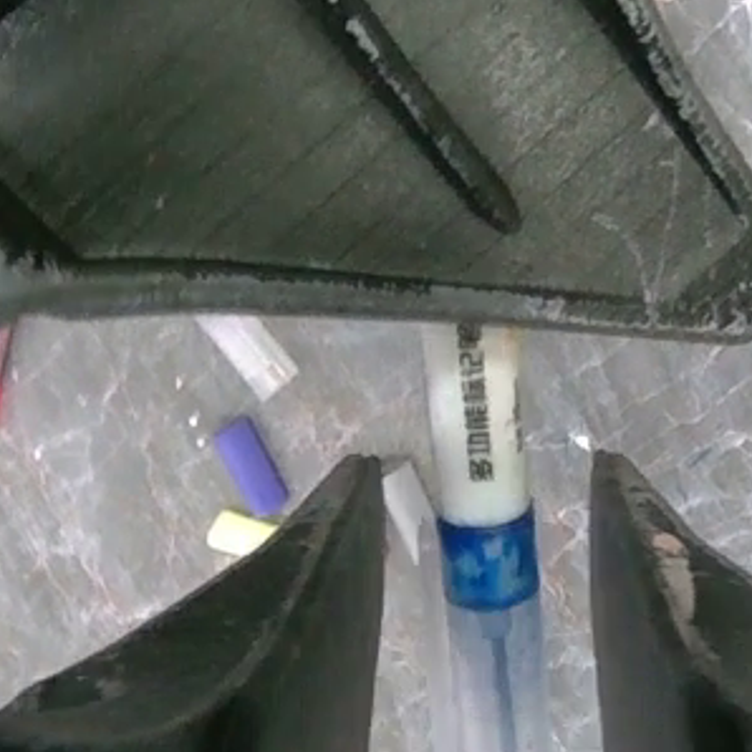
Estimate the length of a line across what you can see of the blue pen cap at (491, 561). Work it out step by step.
Physical span: about 1.1 cm
Edge pixels: (442, 566), (535, 557)
Span in the image = sqrt((535 - 442)^2 + (566 - 557)^2) = 93 px
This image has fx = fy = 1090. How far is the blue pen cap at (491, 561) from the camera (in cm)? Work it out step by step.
Depth = focal length * physical span / span in the image = 1090 * 1.1 / 93 = 12.9 cm
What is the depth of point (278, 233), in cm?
10.3
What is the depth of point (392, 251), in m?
0.107
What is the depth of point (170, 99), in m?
0.097
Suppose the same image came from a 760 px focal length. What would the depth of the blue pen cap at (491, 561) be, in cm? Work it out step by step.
Depth = focal length * physical span / span in the image = 760 * 1.1 / 93 = 9.0 cm
